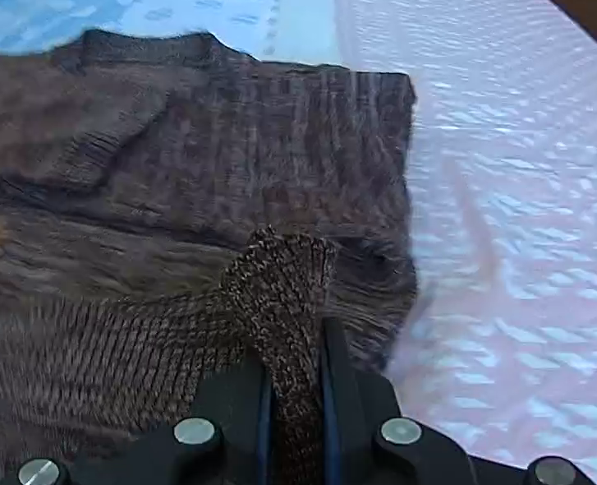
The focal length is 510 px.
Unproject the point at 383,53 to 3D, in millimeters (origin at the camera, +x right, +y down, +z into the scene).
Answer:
(80, -176, 444)

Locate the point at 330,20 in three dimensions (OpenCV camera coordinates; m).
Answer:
(0.034, -0.230, 0.490)

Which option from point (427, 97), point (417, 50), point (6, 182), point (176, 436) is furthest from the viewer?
point (417, 50)

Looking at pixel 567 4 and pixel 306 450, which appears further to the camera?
pixel 567 4

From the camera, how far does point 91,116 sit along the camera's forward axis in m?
0.31

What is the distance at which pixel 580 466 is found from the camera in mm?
182

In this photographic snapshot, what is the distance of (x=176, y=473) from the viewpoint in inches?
2.74

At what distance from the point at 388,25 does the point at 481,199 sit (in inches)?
11.27

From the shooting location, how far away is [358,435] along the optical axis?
0.08 meters

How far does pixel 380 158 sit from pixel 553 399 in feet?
0.56

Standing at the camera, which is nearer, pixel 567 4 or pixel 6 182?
pixel 6 182

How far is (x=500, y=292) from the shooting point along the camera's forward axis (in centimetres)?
24.6

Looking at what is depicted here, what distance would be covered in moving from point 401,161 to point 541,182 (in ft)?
0.35

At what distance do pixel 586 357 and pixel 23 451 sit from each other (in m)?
0.26

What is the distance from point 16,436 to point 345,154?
0.23m

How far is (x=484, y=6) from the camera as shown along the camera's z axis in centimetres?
58.4

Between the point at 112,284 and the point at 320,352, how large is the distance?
0.519ft

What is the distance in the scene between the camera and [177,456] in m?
0.07

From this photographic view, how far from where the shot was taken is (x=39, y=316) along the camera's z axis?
0.690ft

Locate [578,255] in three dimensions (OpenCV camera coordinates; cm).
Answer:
(16.8, 1.0, 27.1)

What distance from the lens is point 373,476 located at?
0.07 meters

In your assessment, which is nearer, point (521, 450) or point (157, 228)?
point (521, 450)

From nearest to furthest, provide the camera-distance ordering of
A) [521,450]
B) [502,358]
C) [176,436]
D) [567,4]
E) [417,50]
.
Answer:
[176,436] → [521,450] → [502,358] → [417,50] → [567,4]
